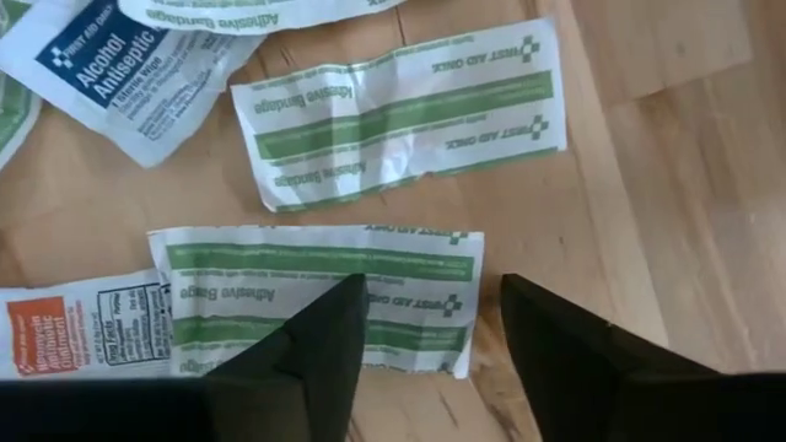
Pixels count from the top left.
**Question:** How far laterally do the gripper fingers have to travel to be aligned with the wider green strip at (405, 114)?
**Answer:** About 0.9 centimetres left, I think.

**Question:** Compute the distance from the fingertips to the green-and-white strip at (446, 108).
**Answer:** It's 4.8 centimetres.

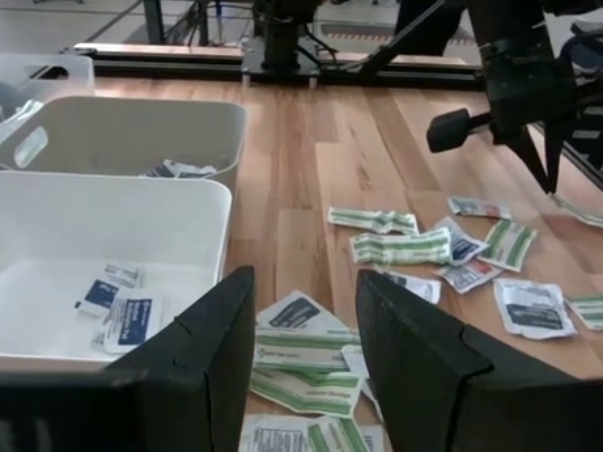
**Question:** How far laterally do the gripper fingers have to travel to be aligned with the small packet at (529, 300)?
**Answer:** About 18.6 centimetres right, I think.

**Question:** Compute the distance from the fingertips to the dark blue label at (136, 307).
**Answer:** It's 22.2 centimetres.

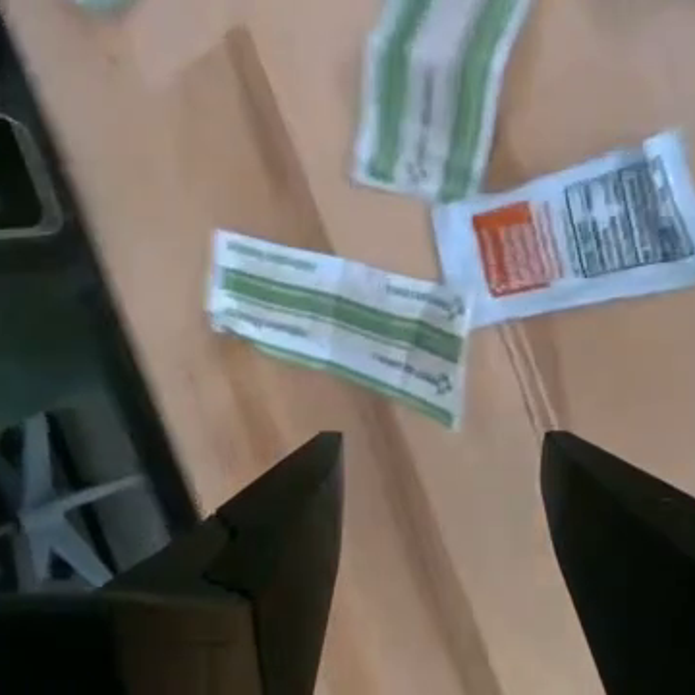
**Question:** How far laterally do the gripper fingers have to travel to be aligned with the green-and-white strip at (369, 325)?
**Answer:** About 1.7 centimetres left, I think.

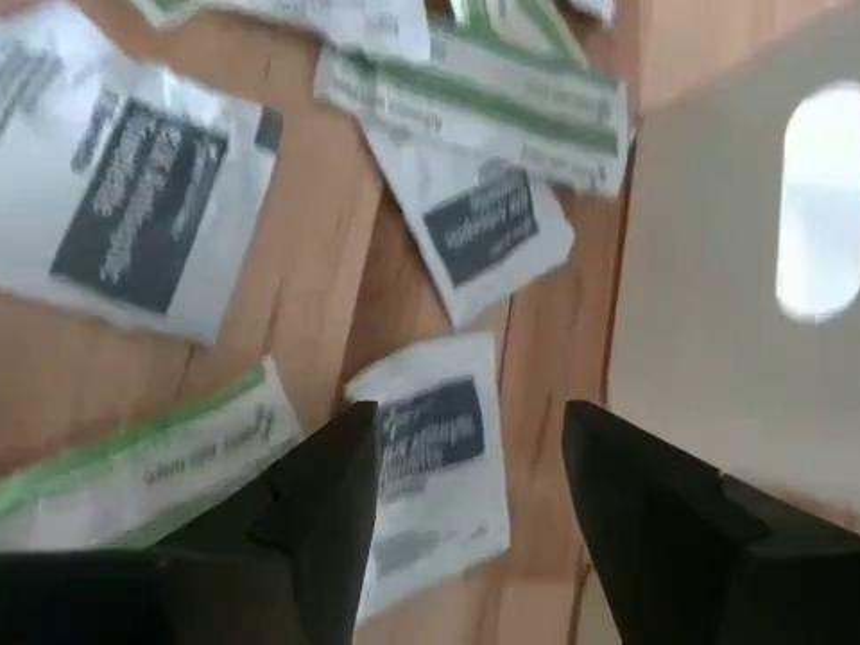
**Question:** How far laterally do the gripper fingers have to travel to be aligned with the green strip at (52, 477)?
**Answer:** About 7.1 centimetres left, I think.

